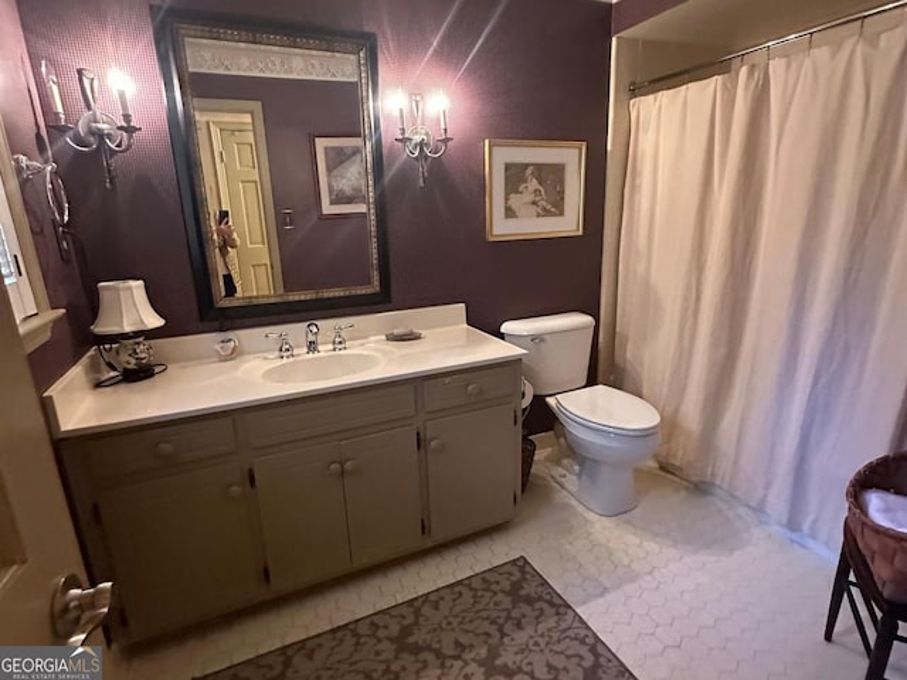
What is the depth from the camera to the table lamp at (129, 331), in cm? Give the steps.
Edges: (128, 279), (128, 382)
Real size parallel to the image plane ~ 34.8 cm
Apparent size = 382 - 279 = 103 px
Focal length ~ 490 px
Depth = focal length * real size / apparent size = 490 * 34.8 / 103 = 165.6 cm
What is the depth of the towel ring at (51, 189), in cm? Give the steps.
Edges: (15, 154), (67, 225)
Real size parallel to the image plane ~ 27.6 cm
Apparent size = sqrt((67 - 15)**2 + (225 - 154)**2) = 88 px
Depth = focal length * real size / apparent size = 490 * 27.6 / 88 = 153.7 cm
